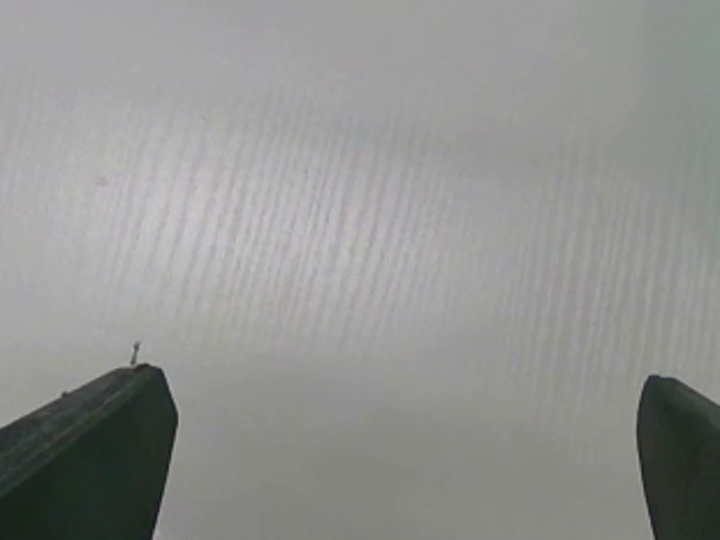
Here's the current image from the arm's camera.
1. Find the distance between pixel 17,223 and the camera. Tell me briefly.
Approximately 0.289 m.
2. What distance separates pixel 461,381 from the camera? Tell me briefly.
Around 0.294 m.
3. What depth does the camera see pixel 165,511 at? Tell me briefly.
I'd say 0.285 m.
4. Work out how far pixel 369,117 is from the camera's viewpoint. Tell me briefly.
I'd estimate 0.298 m.
